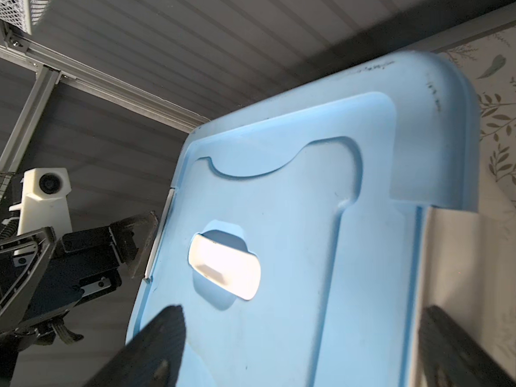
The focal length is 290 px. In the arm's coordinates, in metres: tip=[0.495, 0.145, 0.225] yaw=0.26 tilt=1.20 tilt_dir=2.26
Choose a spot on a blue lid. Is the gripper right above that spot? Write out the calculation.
Blue lid: pixel (310, 180)
Where the gripper would land: (362, 326)
Gap right in the picture ≈ -0.026 m
Gap up in the picture ≈ 0.068 m
Picture right, in the arm's axes = (cos(yaw), sin(yaw)) = (cos(0.26), sin(0.26)) = (0.966, 0.257)
Picture up, in the arm's axes = (-sin(yaw), cos(yaw)) = (-0.257, 0.966)
Move = gap right × picture right + gap up × picture up = -0.026 × (0.966, 0.257) + 0.068 × (-0.257, 0.966) = (-0.043, 0.059) m
Goal = tip + move = (0.495, 0.145) + (-0.043, 0.059) = (0.452, 0.204) m
Length of the move = √((-0.043)² + 0.059²) = 0.073 m
Lined up (within 0.02 m)? 0.073 ≥ 0.02, so no
